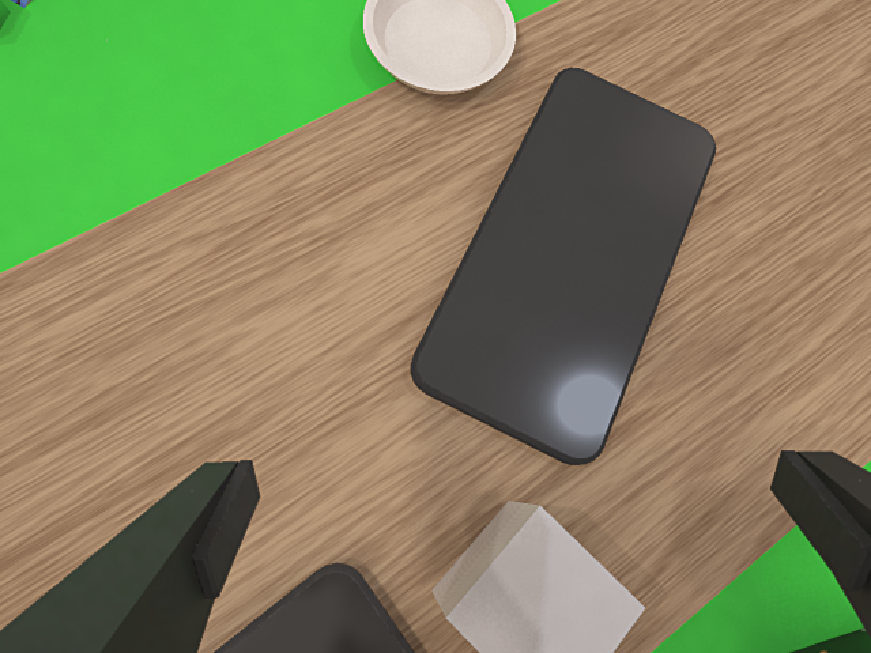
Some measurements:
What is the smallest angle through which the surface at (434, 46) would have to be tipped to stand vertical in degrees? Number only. 90
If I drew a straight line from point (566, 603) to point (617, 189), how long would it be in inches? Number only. 5.9
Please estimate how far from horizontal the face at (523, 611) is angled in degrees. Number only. 0
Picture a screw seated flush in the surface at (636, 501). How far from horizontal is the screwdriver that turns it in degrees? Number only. 90
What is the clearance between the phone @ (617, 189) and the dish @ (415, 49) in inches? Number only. 0.8
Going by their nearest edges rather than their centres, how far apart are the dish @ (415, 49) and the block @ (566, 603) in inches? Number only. 6.2
